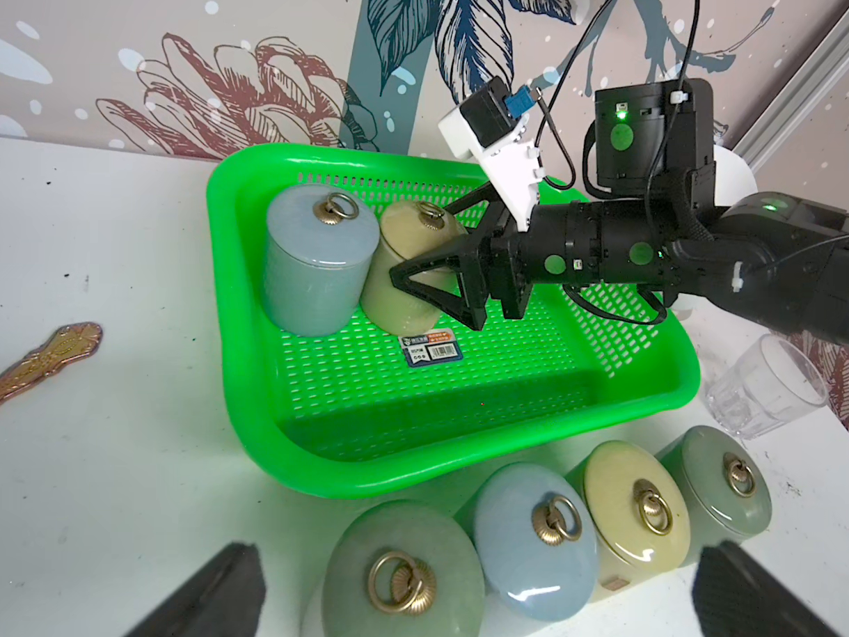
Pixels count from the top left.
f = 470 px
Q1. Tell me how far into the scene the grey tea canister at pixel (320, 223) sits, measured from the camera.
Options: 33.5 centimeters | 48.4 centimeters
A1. 33.5 centimeters

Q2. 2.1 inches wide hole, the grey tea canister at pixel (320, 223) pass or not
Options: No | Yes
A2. No

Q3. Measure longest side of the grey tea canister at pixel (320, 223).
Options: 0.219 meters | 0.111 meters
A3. 0.111 meters

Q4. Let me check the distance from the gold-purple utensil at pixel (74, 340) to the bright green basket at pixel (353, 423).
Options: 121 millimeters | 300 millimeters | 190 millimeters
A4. 190 millimeters

